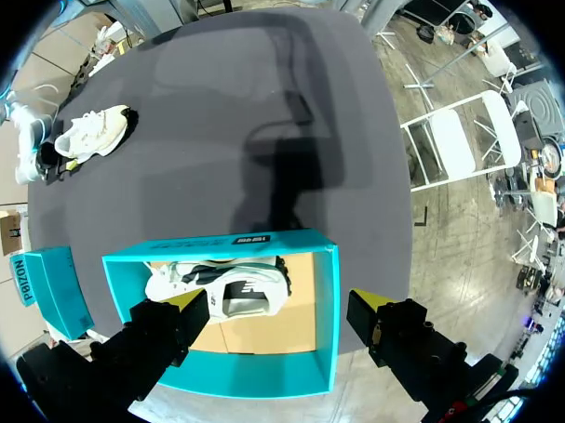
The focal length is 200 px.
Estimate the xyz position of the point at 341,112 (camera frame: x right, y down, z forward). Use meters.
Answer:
(0.123, -0.209, 0.362)

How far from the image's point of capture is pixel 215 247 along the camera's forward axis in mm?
258

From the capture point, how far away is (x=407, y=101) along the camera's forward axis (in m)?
1.157

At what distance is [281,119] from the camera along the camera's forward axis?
0.359 meters

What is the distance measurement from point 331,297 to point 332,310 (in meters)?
0.021

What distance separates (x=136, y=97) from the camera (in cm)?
34.2

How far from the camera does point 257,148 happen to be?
0.360 m

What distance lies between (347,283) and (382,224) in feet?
0.466

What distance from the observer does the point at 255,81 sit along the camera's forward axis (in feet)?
1.160

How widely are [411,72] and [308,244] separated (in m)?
1.903

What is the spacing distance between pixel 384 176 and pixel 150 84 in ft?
2.010

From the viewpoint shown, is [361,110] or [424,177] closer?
[361,110]

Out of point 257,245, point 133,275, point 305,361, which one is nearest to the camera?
point 257,245

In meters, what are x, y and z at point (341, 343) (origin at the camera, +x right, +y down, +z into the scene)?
(0.142, 0.315, 0.379)

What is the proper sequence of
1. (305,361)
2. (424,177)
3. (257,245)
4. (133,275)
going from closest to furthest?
(257,245) < (133,275) < (305,361) < (424,177)

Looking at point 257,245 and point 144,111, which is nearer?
point 257,245

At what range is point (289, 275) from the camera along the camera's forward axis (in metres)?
0.366

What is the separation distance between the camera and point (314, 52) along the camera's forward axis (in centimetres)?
35.4

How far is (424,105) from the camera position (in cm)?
116.3

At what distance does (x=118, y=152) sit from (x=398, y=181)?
0.667m

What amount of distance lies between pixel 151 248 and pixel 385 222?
452mm

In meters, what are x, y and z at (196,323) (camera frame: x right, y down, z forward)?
(-0.044, 0.057, 0.083)
